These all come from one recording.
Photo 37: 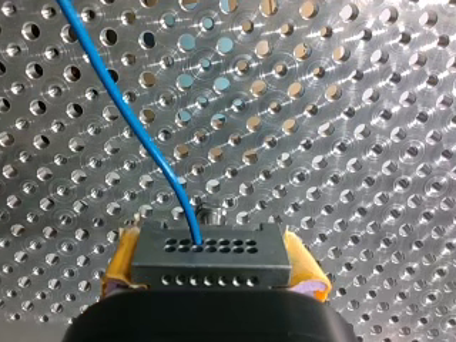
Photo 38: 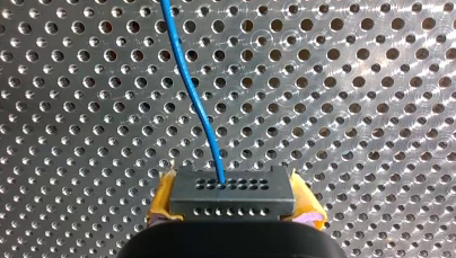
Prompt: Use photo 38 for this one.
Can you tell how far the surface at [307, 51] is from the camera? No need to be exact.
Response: Maybe 0.24 metres.

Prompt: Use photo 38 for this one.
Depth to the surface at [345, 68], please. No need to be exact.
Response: It's about 0.25 metres away.

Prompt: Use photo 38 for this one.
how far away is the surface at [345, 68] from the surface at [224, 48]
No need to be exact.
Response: Just about 0.09 metres.

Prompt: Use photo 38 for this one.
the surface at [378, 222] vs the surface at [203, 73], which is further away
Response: I think the surface at [378, 222].

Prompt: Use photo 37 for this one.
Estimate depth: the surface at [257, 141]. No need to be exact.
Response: Roughly 0.25 metres.

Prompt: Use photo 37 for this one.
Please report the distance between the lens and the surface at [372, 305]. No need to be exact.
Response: About 0.29 metres.

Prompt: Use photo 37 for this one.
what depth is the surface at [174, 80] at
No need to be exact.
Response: About 0.23 metres from the camera.

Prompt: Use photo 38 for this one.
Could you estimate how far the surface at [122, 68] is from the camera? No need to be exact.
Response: Roughly 0.25 metres from the viewpoint.

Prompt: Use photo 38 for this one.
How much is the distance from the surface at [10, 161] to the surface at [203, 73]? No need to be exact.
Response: I get 0.19 metres.

